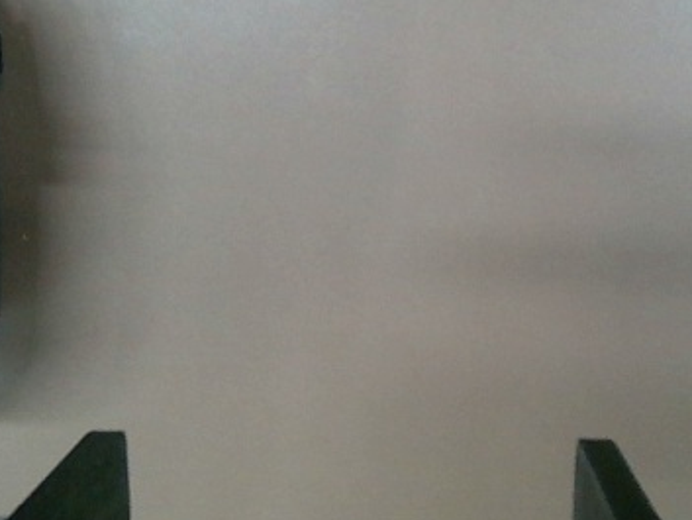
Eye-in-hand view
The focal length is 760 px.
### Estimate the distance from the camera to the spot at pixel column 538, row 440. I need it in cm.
65.5

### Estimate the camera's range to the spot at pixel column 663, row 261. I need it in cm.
60.3

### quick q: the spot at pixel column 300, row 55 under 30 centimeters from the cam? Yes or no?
No

